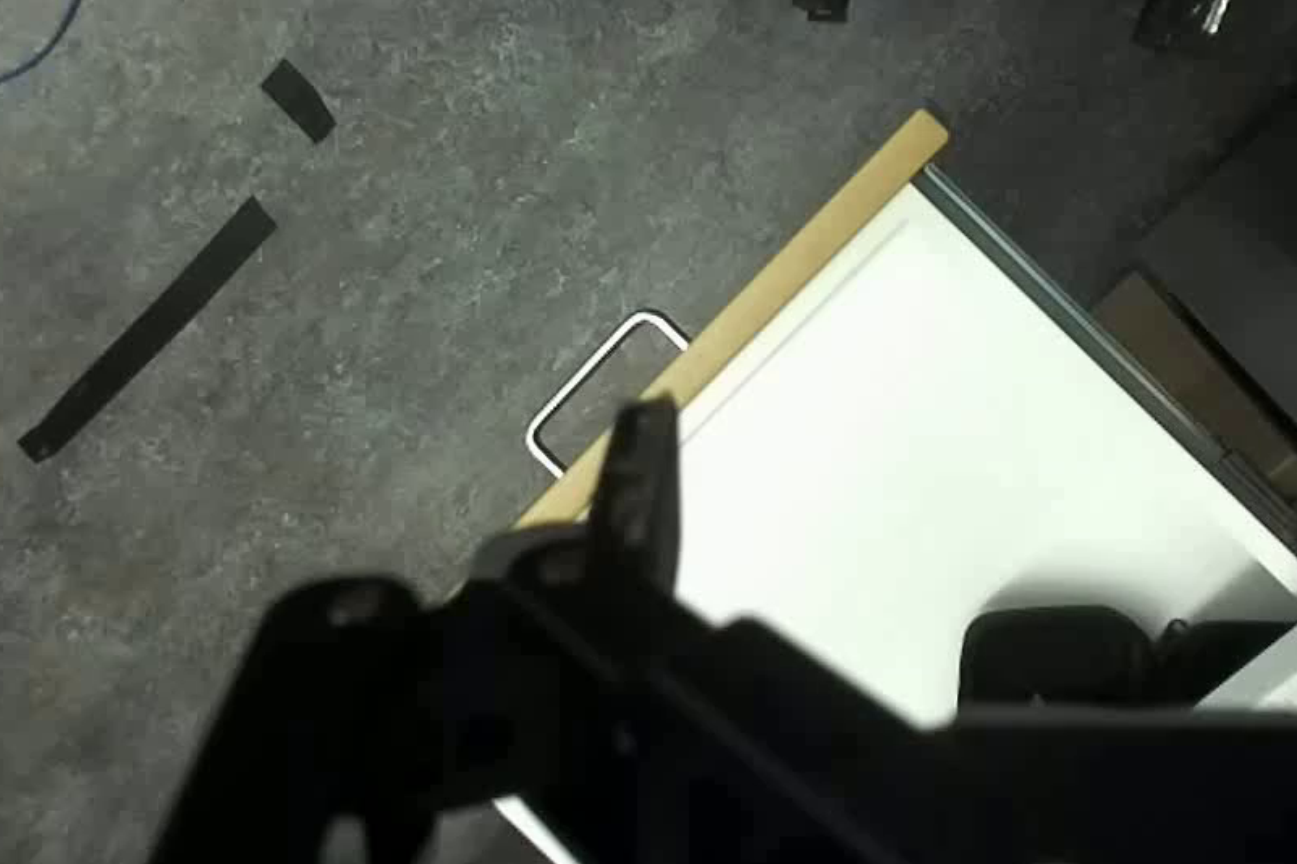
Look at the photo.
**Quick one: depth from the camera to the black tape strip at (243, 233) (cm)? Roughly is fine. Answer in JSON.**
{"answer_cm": 148}

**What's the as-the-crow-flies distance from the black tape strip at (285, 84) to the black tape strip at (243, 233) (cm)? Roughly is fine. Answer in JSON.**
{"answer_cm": 20}

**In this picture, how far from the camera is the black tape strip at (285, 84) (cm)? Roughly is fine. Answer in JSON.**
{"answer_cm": 144}

